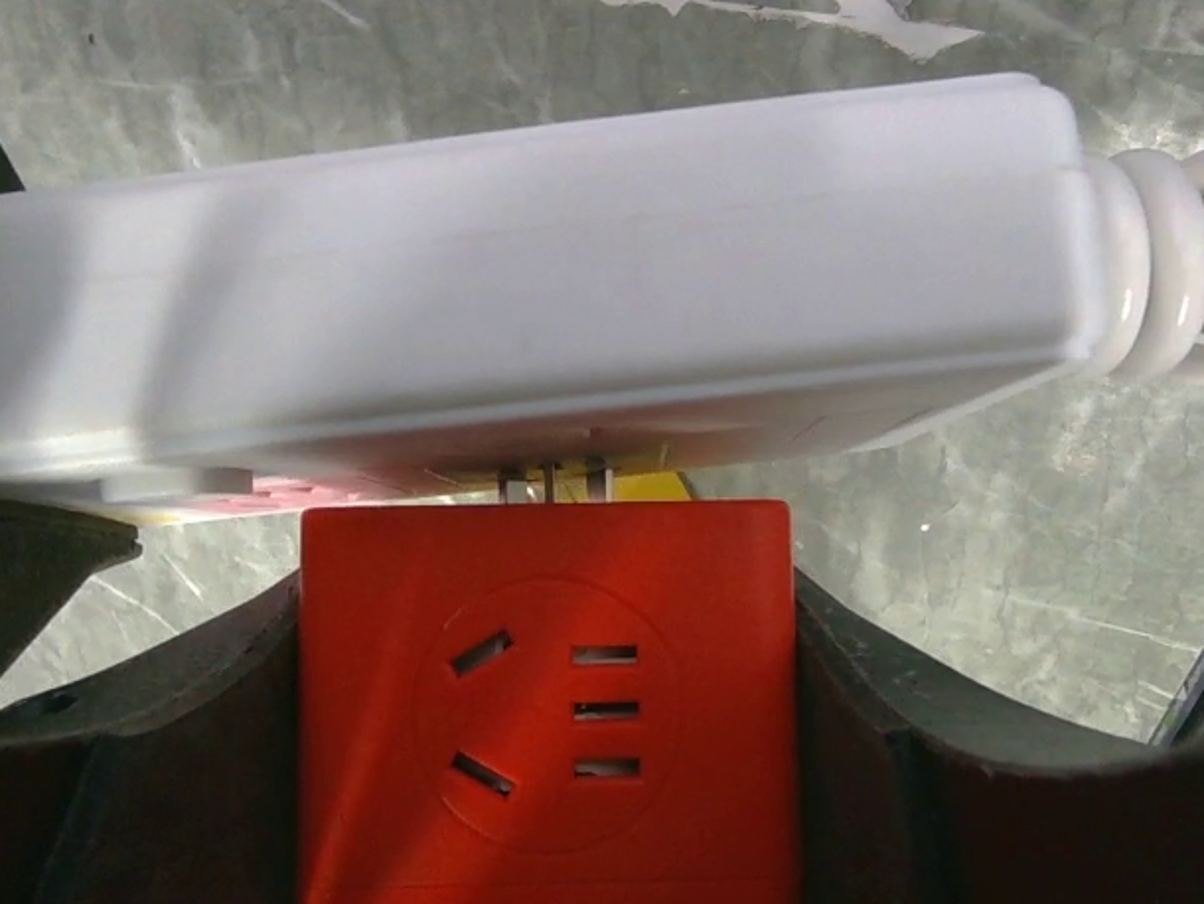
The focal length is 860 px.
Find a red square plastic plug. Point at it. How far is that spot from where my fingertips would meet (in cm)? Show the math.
Where the fingertips would meet: pixel (568, 555), depth ≈ 14.9 cm
Red square plastic plug: pixel (549, 591), depth ≈ 10.2 cm
Ahead = object depth - fingertip depth = 10.2 - 14.9 = -4.7 cm
Right of the fingertips ≈ 0.0 cm
Down from the fingertips ≈ -0.1 cm
Total distance = √(ahead² + right² + down²) = √((-4.7)² + 0.0² + (-0.1)²) = 4.7 cm
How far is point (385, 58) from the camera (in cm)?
21.9
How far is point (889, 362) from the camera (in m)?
0.081
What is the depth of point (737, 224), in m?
0.082
